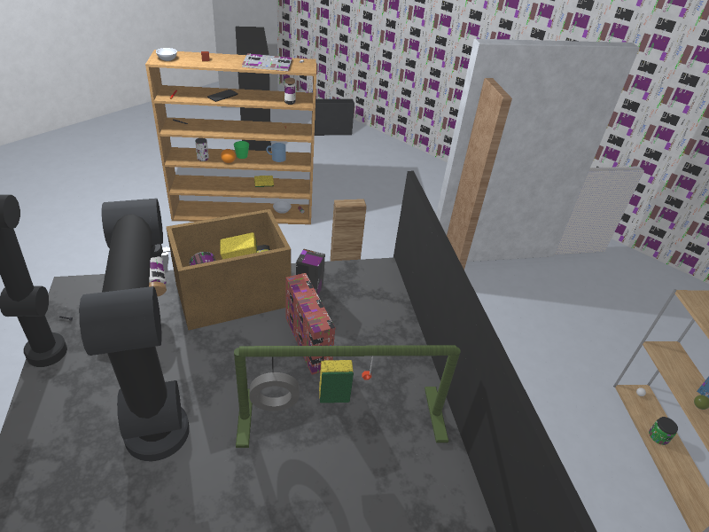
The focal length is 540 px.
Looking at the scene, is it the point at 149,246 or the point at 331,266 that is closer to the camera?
the point at 149,246

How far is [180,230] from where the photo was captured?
1.526m

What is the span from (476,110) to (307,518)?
6.792 feet

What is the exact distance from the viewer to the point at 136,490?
1.164 meters

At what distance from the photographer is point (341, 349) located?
1.175m

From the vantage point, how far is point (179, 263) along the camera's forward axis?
4.595 feet

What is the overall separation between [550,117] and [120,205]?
2.203m

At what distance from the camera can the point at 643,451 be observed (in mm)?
2369

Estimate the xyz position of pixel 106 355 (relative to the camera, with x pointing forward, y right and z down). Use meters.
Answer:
(1.432, -0.654, 0.235)

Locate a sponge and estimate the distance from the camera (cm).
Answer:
(336, 381), 119.5 cm

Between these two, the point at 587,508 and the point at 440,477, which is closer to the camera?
the point at 440,477

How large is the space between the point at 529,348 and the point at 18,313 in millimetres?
2282

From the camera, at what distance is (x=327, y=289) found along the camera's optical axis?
169.5cm

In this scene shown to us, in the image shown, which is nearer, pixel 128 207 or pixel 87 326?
pixel 87 326

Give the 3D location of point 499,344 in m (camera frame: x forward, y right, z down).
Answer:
(1.127, 0.301, 0.163)

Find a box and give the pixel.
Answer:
[307, 318]

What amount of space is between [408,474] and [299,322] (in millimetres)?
467

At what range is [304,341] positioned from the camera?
1.437m

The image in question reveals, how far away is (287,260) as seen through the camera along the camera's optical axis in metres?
1.504
